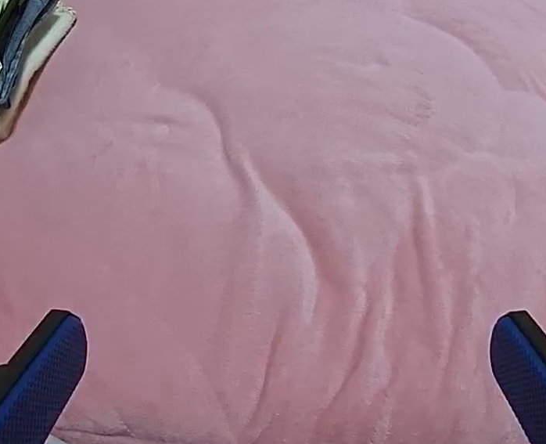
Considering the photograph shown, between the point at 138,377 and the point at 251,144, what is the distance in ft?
0.90

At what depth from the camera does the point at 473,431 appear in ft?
1.22

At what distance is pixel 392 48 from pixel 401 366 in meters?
0.39

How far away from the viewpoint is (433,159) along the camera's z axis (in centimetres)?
49.4

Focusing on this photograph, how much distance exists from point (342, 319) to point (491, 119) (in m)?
0.29

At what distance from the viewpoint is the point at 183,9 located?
66.4 cm

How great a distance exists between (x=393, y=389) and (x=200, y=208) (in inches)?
10.26

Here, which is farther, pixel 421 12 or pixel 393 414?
pixel 421 12

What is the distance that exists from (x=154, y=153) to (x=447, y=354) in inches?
14.77

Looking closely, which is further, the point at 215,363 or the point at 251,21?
the point at 251,21

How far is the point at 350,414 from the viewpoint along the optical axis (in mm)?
392

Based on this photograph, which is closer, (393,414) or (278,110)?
(393,414)

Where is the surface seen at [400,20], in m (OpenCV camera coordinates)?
(0.175, -0.272, 0.603)

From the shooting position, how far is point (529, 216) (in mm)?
448

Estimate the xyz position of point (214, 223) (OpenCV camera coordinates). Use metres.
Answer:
(-0.059, 0.002, 0.488)

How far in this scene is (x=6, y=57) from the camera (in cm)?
55.2

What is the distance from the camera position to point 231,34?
2.036 feet

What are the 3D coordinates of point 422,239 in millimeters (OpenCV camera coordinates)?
(143, 18, 452)

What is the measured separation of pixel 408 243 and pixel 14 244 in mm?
430

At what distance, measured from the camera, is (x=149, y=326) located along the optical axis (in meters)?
0.45

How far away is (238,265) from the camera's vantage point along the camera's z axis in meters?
0.47
